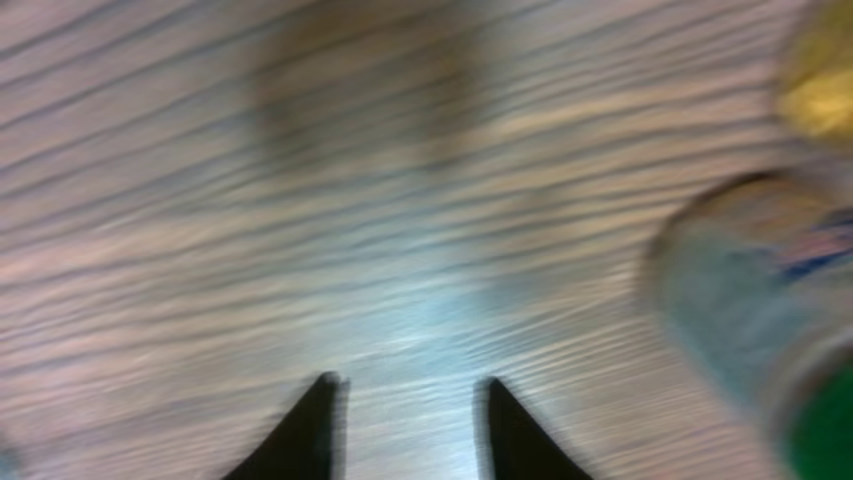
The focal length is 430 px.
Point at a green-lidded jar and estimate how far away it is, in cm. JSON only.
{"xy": [751, 266], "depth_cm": 12.1}
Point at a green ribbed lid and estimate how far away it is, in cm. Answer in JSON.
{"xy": [821, 435], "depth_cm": 10.0}
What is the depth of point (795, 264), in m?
0.114
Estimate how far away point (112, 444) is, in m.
0.165
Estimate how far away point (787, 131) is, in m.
0.129
